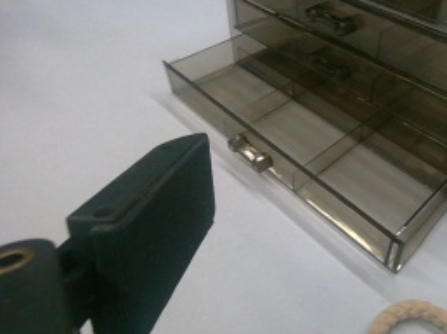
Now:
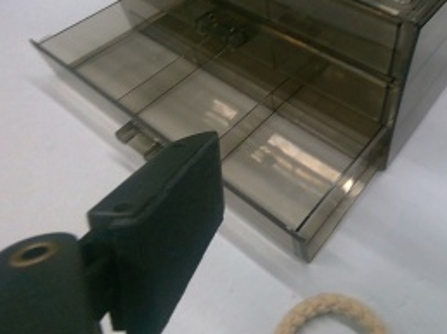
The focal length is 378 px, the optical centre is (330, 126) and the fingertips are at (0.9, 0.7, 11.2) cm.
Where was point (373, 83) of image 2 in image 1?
out of view
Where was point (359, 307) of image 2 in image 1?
out of view
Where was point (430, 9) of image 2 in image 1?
out of view
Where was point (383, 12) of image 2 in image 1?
out of view
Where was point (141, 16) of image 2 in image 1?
[247, 52]
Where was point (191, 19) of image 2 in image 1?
[299, 55]
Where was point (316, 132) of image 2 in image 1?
[397, 162]
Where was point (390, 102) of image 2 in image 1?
out of view
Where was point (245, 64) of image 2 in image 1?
[339, 98]
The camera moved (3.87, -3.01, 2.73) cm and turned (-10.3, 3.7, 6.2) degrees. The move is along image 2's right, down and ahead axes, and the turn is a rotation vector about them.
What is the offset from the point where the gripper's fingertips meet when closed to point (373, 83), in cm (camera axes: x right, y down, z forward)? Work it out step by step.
Same point in image 1: out of view, so can't triangulate
Depth by eye ≈ 18.0 cm
Right of the camera = (x - centre x) · depth / focal length = (373 - 330) · 18.0 / 378 = 2.0 cm
Down from the camera = (y - centre y) · depth / focal length = (83 - 126) · 18.0 / 378 = -2.0 cm
From the fingertips = (right, down, depth) - fingertips = (2.0, -2.0, 18.0) - (0.9, 0.7, 11.2) = (1.1, -2.7, 6.8) cm
Would closing now pinch that exact spot? no
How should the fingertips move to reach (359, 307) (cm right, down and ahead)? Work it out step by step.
Same point in image 1: out of view, so can't triangulate
Depth by eye ≈ 17.1 cm
Right of the camera = (x - centre x) · depth / focal length = (359 - 330) · 17.1 / 378 = 1.3 cm
Down from the camera = (y - centre y) · depth / focal length = (307 - 126) · 17.1 / 378 = 8.2 cm
From the fingertips = (right, down, depth) - fingertips = (1.3, 8.2, 17.1) - (0.9, 0.7, 11.2) = (0.4, 7.5, 5.9) cm
Would closing now pinch that exact spot? no
